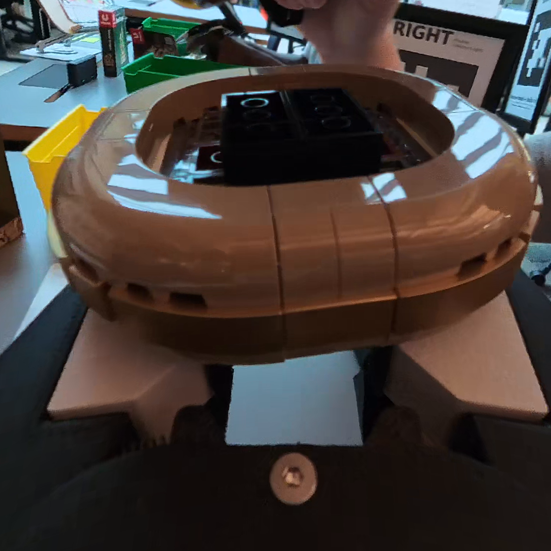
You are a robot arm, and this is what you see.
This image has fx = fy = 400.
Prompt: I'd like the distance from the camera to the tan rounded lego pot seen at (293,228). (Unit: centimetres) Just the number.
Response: 5.8

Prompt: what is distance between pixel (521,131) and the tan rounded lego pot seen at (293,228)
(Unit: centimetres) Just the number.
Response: 92.4

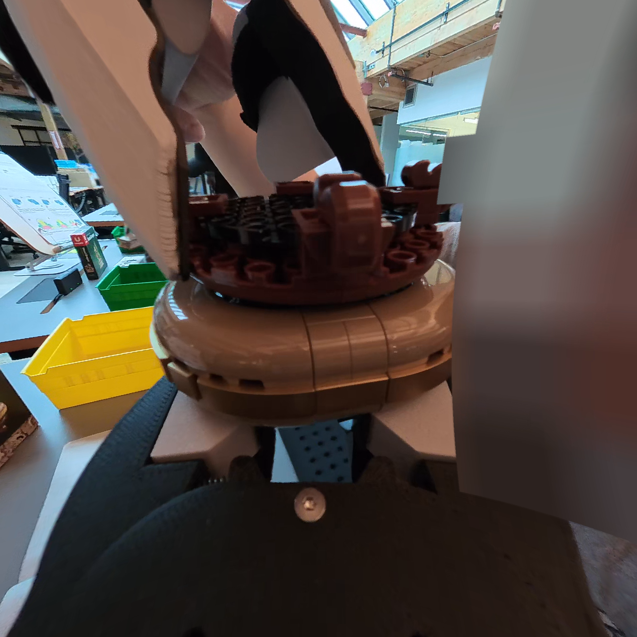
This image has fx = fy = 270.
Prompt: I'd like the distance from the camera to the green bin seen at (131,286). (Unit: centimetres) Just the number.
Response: 74.9

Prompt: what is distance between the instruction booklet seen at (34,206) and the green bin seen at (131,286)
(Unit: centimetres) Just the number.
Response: 78.4

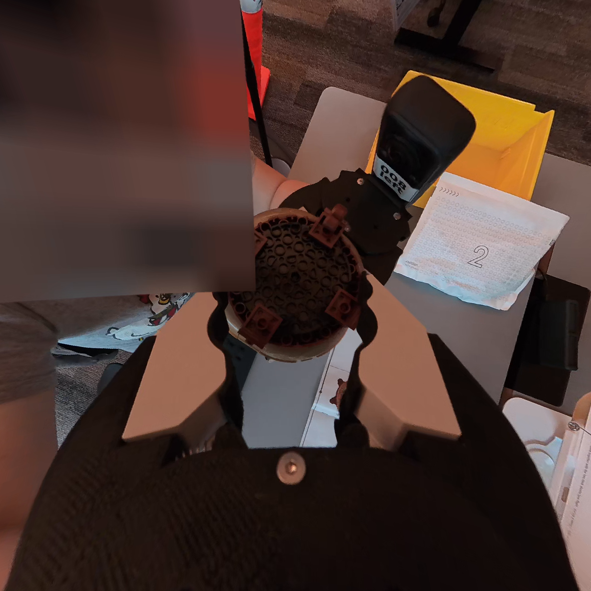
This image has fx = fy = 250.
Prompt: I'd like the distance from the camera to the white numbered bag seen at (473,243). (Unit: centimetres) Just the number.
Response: 46.4

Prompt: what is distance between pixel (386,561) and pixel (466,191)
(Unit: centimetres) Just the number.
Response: 54.3

